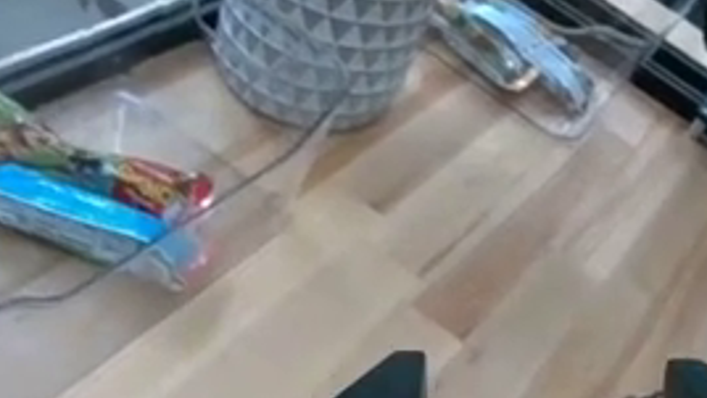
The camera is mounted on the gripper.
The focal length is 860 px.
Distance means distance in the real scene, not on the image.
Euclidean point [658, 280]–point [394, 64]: 0.236 metres
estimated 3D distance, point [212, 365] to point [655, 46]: 0.554 metres
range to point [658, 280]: 0.576 metres
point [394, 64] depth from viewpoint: 0.569 metres
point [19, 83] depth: 0.521 metres
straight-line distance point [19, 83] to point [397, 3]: 0.220 metres
